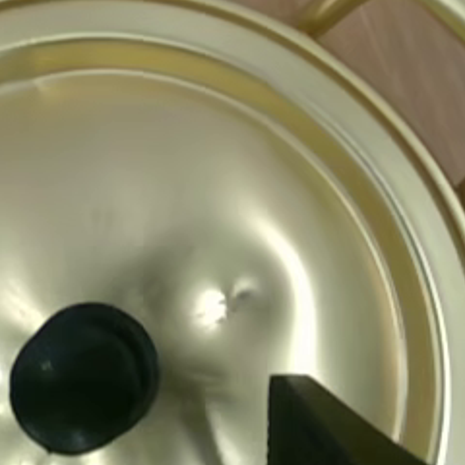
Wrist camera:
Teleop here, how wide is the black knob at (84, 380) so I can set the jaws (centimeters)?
3.0 centimeters
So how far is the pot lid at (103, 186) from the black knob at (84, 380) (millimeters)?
48 millimeters
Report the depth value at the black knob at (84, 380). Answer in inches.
5.5 inches
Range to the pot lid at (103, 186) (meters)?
0.170 meters
